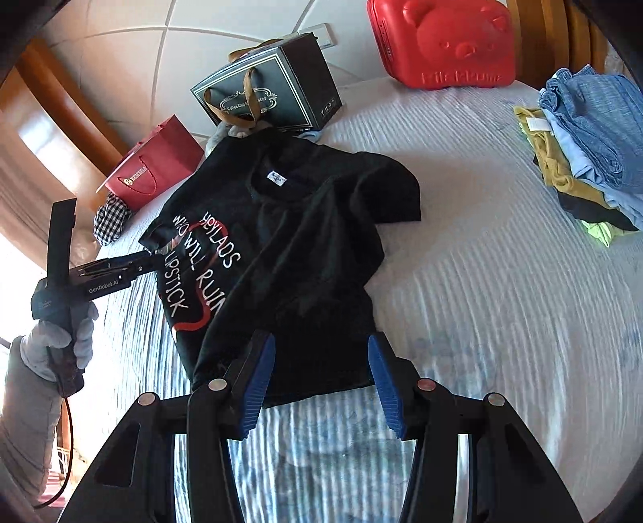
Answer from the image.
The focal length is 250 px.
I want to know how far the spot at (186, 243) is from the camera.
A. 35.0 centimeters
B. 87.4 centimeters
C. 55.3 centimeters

A

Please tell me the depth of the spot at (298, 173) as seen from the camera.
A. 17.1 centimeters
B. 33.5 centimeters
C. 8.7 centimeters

B

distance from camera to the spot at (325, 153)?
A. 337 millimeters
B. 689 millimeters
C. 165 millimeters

A

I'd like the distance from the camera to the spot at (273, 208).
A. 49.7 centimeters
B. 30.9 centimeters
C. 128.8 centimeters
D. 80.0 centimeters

B

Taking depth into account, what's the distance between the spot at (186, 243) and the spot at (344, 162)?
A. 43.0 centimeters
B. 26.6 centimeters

B

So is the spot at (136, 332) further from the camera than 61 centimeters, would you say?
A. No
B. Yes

A

